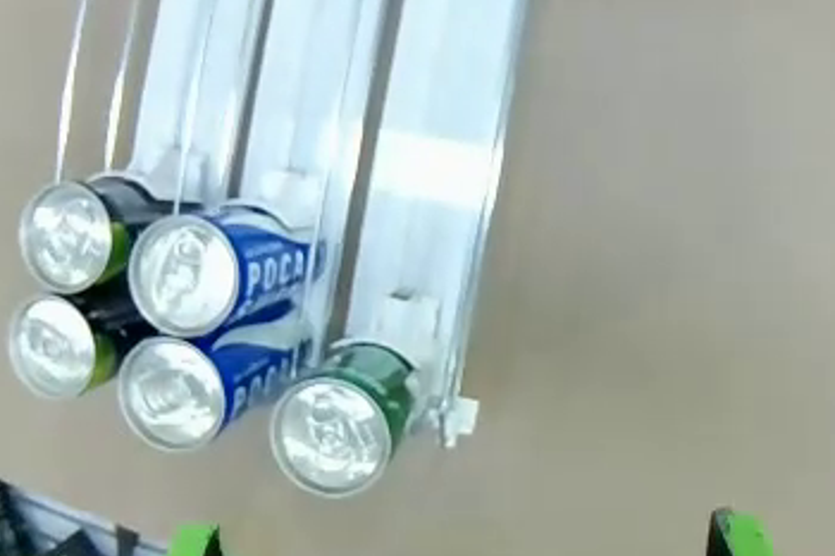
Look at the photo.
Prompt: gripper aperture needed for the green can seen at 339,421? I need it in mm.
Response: 49 millimeters

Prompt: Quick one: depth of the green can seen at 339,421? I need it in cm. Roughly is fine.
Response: 35 centimeters

